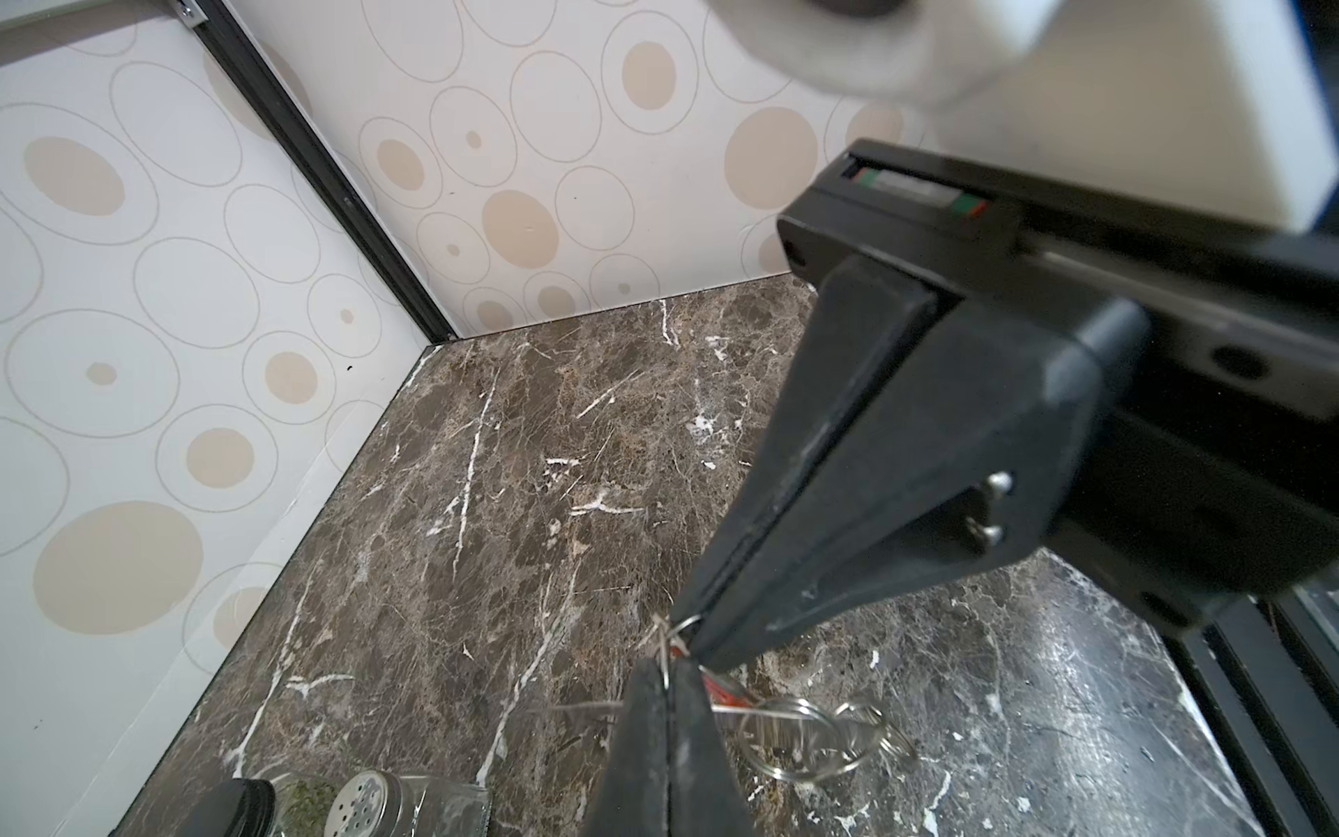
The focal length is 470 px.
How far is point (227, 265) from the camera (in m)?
0.502
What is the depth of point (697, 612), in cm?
9.4
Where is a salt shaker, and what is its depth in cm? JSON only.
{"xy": [383, 803], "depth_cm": 22.4}
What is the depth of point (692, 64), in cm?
48.1
